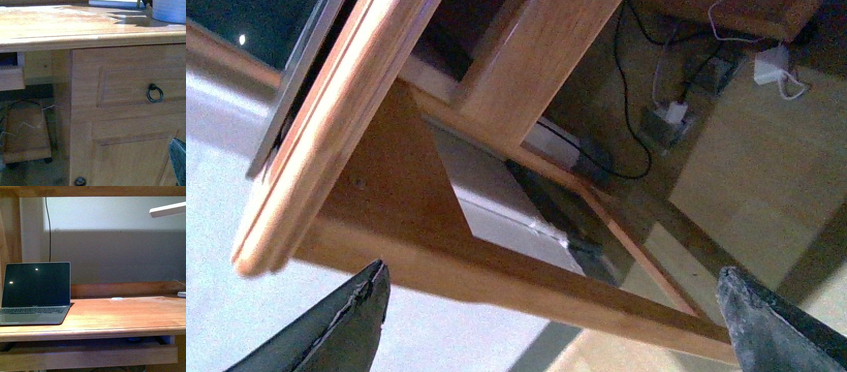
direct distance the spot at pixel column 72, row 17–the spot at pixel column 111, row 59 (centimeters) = 22.5
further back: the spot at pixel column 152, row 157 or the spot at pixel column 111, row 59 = spot at pixel column 152, row 157
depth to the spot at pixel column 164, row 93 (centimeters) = 56.6
